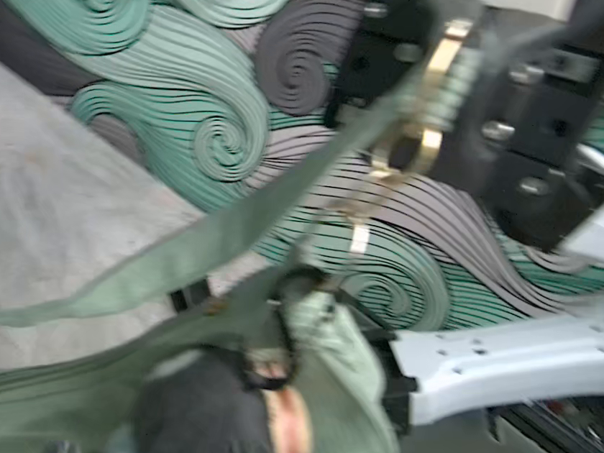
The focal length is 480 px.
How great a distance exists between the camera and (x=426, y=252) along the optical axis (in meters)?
0.797

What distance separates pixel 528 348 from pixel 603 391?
2.60 inches

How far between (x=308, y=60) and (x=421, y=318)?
41.0 cm

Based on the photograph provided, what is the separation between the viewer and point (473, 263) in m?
0.791

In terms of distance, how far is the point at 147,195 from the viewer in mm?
690

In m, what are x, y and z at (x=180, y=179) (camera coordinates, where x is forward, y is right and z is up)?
(0.813, -0.209, 0.075)

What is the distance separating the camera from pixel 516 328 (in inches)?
20.48

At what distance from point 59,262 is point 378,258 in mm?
489

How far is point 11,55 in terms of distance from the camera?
30.45 inches

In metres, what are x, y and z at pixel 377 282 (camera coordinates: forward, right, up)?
(0.834, 0.103, -0.080)

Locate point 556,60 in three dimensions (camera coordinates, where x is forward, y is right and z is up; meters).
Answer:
(0.230, 0.097, 0.064)

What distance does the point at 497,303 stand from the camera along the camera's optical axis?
0.808m

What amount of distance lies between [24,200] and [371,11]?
0.476m

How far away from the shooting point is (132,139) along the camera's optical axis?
80.0 centimetres

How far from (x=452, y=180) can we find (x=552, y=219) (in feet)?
0.458

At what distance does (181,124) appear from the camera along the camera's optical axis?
0.772 m

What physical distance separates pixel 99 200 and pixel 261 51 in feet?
1.018

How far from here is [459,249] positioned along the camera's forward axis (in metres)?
0.786

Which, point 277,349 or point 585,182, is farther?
point 585,182
